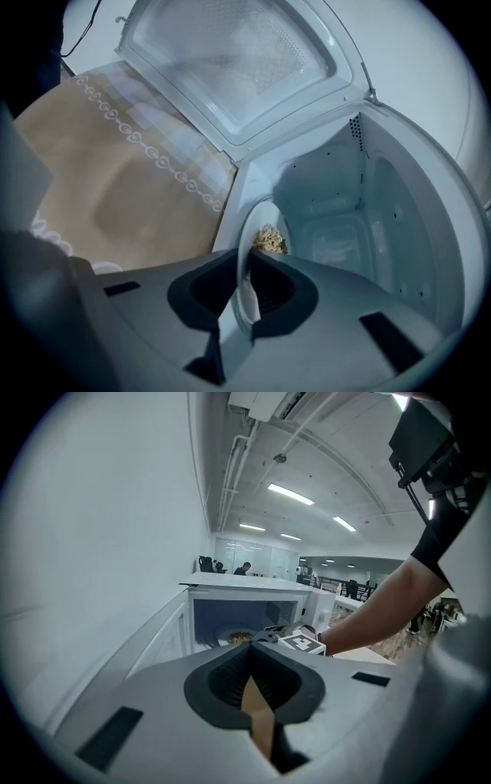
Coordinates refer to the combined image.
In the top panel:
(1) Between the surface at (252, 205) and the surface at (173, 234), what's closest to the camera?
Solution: The surface at (173, 234)
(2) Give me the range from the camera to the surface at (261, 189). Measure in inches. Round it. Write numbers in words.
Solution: Eight inches
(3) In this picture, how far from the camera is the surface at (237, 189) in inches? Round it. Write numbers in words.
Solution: Seven inches
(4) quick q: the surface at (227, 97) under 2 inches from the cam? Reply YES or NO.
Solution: NO
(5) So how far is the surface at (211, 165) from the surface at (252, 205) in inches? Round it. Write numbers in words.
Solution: Four inches
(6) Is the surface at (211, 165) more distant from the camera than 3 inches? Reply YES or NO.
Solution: YES
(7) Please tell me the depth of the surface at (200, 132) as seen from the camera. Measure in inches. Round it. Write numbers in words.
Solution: Seven inches
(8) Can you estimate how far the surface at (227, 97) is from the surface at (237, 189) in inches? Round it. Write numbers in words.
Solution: Five inches
